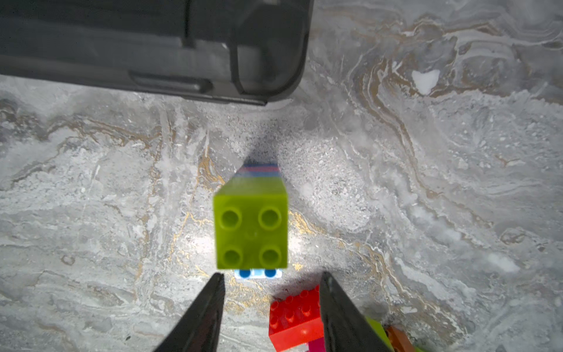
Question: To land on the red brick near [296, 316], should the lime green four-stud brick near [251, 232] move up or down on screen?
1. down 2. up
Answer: 1.

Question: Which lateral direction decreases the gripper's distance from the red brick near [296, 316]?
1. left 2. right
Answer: 2.

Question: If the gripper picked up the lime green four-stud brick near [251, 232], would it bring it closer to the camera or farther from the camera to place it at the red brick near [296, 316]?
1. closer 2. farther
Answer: 2.

